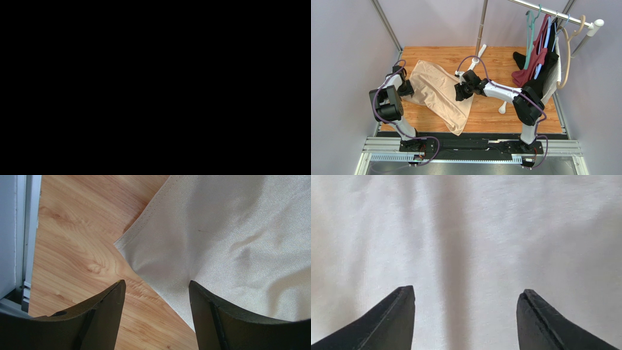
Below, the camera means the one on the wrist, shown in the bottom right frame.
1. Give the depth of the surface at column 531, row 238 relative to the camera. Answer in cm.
20.5cm
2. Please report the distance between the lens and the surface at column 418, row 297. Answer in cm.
24.4cm
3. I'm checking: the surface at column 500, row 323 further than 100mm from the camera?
Yes
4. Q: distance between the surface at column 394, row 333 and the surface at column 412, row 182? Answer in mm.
132mm
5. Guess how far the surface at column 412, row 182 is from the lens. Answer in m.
0.226m
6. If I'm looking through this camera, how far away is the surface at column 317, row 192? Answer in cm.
25.8cm
